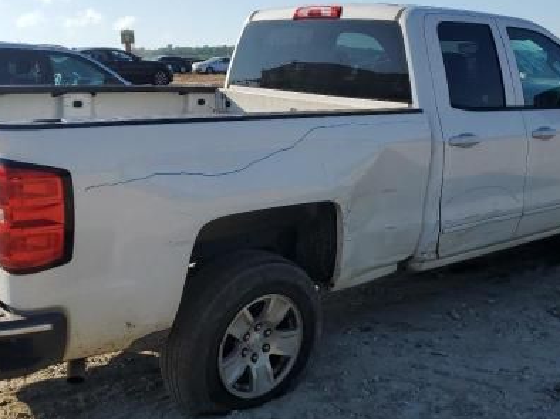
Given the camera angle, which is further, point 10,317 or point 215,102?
point 215,102

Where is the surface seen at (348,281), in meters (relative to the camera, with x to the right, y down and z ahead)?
(0.36, 0.38, 3.87)

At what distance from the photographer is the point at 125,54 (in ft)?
108

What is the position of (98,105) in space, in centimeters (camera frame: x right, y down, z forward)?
(-122, -70, 493)

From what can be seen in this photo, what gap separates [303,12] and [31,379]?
2.82 metres

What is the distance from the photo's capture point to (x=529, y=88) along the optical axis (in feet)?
15.8

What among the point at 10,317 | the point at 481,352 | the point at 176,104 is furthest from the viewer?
the point at 176,104

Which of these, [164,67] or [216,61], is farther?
[216,61]

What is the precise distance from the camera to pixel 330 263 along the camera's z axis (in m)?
3.78

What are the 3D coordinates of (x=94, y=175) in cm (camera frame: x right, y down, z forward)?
(-69, -13, 271)

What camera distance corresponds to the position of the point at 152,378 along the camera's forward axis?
152 inches

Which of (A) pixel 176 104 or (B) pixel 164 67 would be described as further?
(B) pixel 164 67

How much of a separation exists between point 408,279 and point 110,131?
3.30 metres

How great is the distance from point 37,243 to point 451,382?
7.51 ft

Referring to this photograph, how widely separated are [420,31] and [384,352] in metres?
1.85

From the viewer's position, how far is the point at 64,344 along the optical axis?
2817mm

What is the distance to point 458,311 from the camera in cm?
489

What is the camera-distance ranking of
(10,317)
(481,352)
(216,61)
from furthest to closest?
(216,61) → (481,352) → (10,317)

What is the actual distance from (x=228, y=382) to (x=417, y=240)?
1.37 metres

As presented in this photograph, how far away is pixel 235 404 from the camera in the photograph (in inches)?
136

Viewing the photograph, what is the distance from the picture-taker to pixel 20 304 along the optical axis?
8.93ft

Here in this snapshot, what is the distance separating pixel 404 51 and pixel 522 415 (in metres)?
2.05

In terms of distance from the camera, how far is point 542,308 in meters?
4.97
